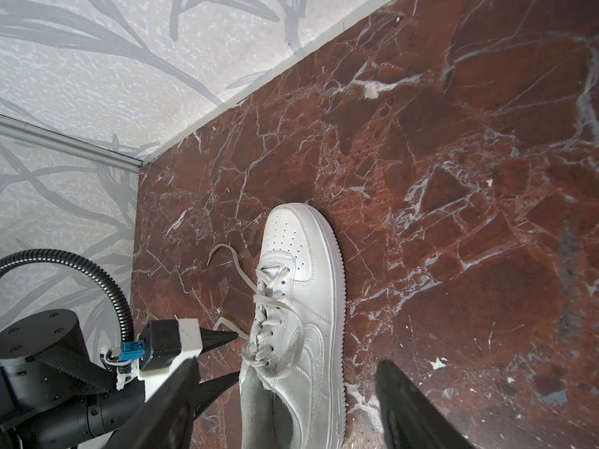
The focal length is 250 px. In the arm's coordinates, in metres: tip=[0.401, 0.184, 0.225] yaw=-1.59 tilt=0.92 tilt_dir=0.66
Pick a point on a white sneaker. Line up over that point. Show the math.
White sneaker: pixel (291, 370)
Spot straight below the gripper: (415, 313)
Error right in the image ≈ -0.088 m
Error up in the image ≈ -0.044 m
Image right, in the arm's axes = (cos(yaw), sin(yaw)) = (cos(-1.59), sin(-1.59)) = (-0.019, -1.000)
Image up, in the arm's axes = (-sin(yaw), cos(yaw)) = (1.000, -0.019)
Move = error right · image right + error up · image up = -0.088 · (-0.019, -1.000) + (-0.044) · (1.000, -0.019) = (-0.042, 0.089) m
New position = tip + move = (0.401, 0.184) + (-0.042, 0.089) = (0.359, 0.273) m
Length of the move = √((-0.042)² + 0.089²) = 0.098 m
Lined up before the move (within 0.02 m)? 0.098 ≥ 0.02, so no
